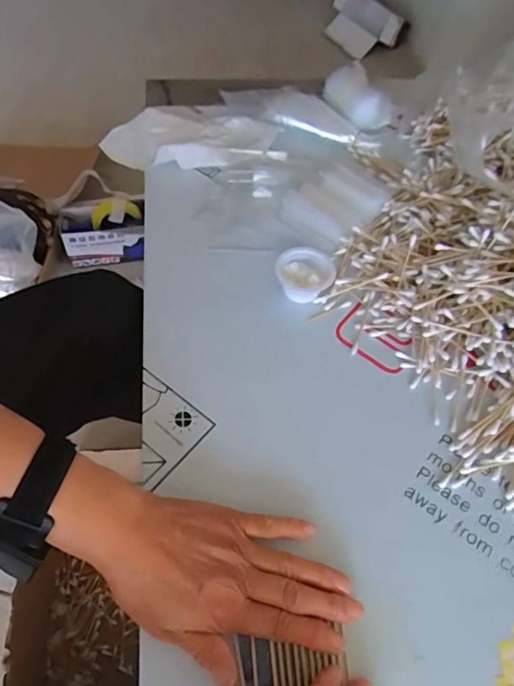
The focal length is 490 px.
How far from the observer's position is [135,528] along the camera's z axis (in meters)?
0.297

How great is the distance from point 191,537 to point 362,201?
0.384m

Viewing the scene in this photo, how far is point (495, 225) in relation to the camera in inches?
18.02

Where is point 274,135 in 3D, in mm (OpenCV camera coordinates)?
(21, -249, 608)

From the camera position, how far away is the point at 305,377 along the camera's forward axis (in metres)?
0.448

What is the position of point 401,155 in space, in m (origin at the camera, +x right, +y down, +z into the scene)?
(0.168, -0.217, 0.593)

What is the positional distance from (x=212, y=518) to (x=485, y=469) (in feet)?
0.725

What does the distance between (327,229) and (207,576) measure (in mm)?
339

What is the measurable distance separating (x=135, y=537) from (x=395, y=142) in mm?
529

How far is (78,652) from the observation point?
661 mm

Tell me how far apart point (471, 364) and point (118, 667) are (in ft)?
2.022

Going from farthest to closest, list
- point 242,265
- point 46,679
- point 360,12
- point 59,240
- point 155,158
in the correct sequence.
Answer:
point 360,12
point 59,240
point 46,679
point 155,158
point 242,265

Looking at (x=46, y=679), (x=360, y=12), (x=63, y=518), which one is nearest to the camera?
(x=63, y=518)

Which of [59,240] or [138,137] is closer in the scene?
[138,137]

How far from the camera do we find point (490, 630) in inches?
12.98

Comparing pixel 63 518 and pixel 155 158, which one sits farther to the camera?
pixel 155 158

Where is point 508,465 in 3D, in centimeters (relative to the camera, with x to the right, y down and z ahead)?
(19.8, 9.7, 39.2)

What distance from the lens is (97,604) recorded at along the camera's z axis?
2.288ft

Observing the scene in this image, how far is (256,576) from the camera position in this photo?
12.48 inches

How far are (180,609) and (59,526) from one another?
0.293 ft

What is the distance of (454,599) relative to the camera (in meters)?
0.339

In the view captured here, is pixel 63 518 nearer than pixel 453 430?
Yes

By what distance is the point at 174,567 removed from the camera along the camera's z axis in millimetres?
299
